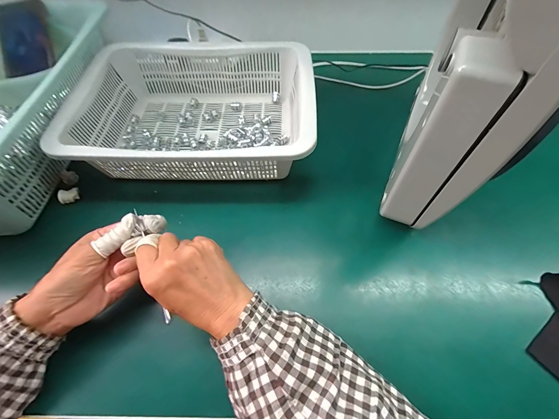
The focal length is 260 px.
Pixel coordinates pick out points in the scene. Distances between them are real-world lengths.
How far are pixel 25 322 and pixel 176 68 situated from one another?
1.331 ft

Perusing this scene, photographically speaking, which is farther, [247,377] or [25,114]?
[25,114]

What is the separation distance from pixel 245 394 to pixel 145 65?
1.715 ft

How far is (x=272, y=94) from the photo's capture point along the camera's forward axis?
46.7 centimetres

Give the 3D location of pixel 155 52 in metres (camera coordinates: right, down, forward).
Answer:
(-0.222, -0.281, 0.472)

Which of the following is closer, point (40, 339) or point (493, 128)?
point (493, 128)

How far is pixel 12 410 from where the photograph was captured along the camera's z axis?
23.4 cm

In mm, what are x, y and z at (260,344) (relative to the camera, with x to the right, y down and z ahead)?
(-16, 112, 219)

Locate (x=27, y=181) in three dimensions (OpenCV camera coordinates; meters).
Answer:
(-0.314, -0.035, 0.330)

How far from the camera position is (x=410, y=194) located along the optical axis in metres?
0.278

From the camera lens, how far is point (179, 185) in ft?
1.243

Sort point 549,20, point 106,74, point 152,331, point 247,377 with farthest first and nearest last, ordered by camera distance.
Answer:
point 106,74 > point 152,331 > point 247,377 > point 549,20

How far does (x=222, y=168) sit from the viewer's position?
13.92 inches

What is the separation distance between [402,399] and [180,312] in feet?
0.691

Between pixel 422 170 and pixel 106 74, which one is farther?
pixel 106 74

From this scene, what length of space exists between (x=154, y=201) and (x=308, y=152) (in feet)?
0.787

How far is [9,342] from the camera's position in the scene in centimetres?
22.7

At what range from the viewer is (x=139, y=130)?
44.6 cm

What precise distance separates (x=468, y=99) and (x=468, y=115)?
0.039 ft

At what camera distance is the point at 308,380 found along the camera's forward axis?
0.682 ft

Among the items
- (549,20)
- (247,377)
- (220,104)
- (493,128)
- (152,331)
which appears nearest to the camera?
(549,20)

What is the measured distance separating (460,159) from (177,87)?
1.489ft

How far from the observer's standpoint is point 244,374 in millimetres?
214
